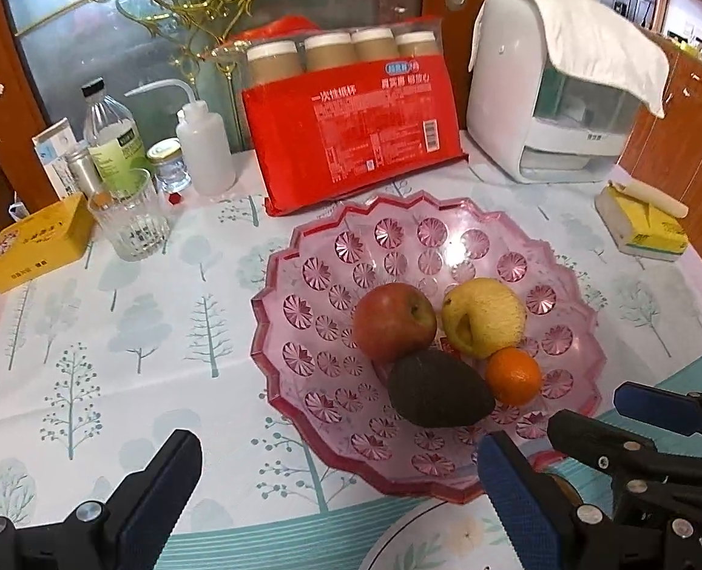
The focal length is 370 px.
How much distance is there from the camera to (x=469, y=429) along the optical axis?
0.830 ft

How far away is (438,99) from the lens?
0.437m

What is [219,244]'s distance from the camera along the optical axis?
412 millimetres

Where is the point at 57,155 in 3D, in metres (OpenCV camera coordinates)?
(-0.442, -0.219, 0.417)

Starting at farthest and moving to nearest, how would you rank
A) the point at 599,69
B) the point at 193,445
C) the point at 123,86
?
the point at 123,86 > the point at 599,69 > the point at 193,445

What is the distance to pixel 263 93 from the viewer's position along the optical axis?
1.125 feet

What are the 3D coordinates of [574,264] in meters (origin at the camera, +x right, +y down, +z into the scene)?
(0.275, -0.034, 0.401)

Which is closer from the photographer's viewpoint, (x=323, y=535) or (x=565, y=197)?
(x=323, y=535)

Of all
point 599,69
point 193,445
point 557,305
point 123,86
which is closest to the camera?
point 193,445

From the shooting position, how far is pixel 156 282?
376mm

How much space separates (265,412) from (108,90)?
0.525 m

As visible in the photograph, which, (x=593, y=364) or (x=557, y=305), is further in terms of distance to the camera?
(x=557, y=305)

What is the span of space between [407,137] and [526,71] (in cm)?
18.1

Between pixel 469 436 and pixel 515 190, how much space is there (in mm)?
378

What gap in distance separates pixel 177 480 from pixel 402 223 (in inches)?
12.33

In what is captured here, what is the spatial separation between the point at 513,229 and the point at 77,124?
624mm

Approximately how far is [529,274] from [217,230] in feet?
1.140

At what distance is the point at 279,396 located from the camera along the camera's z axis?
22.0cm

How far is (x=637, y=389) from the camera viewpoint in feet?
0.488

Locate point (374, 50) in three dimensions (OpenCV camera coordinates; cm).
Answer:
(3.0, -28.7, 38.8)

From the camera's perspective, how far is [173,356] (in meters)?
0.316

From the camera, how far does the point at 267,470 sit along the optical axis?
25.4 cm
